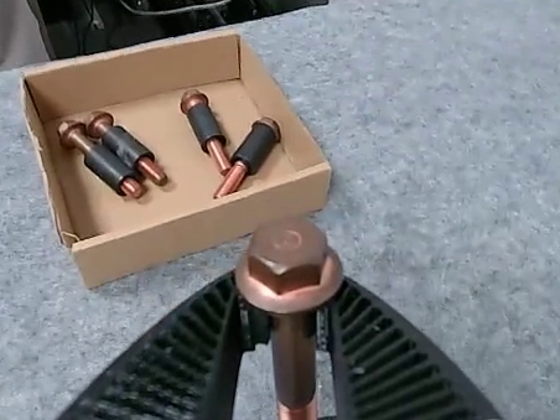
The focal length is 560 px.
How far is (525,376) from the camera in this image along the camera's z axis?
304mm

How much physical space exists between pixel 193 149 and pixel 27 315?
14.2 centimetres

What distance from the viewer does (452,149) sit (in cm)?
41.1

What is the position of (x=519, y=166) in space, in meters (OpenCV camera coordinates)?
(0.174, -0.031, 0.400)

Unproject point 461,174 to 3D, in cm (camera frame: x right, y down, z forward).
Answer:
(13.1, -2.6, 39.9)

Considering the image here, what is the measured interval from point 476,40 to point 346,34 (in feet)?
0.38

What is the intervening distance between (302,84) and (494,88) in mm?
155

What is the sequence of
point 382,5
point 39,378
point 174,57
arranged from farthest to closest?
point 382,5 → point 174,57 → point 39,378

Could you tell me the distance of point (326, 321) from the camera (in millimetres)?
117

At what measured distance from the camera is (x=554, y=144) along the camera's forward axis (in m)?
0.41

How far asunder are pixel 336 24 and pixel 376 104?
0.352ft

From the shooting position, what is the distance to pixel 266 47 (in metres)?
0.48

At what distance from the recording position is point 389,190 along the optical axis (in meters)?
0.39

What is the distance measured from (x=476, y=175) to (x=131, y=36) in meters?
1.26

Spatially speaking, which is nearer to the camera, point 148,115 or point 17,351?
point 17,351

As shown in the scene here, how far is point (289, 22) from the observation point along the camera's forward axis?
0.50 m

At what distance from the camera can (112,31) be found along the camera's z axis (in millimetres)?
1477

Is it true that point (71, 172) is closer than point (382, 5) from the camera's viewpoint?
Yes

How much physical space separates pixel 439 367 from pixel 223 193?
10.26 inches

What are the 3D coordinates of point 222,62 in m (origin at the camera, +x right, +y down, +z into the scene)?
(-0.042, -0.108, 0.408)

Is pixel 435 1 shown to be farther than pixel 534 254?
Yes

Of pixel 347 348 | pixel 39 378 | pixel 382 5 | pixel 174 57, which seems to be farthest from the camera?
pixel 382 5

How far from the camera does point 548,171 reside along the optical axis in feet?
1.30
